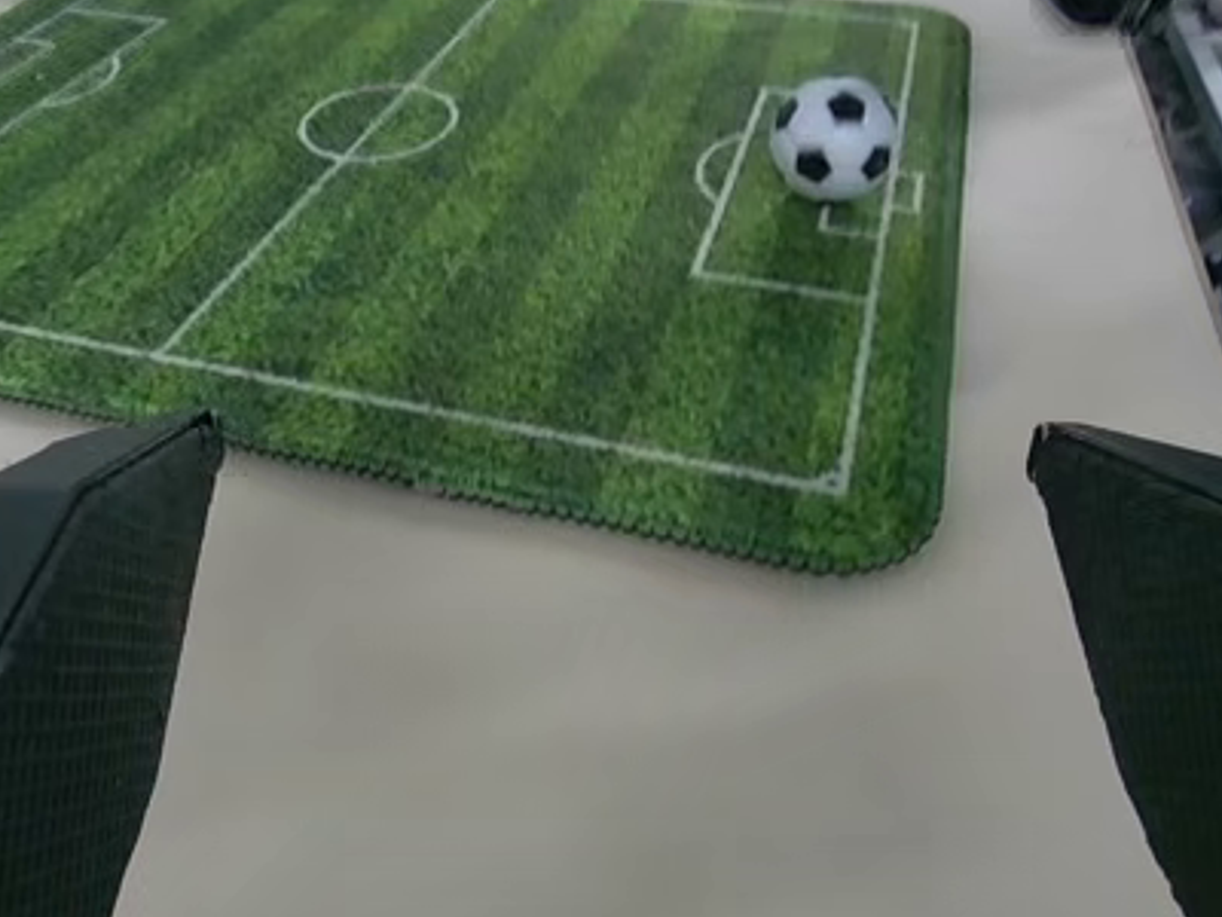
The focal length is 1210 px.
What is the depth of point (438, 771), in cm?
12.9
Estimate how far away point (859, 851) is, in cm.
12.0
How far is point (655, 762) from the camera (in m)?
0.13
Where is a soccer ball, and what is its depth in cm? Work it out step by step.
Location: (835, 132)
Edges: (834, 77), (834, 200)
Apparent span = 200 − 77 = 123 px
Real span ≈ 2.3 cm
Depth = focal length × real span / apparent span = 1210 × 2.3 / 123 = 22.6 cm
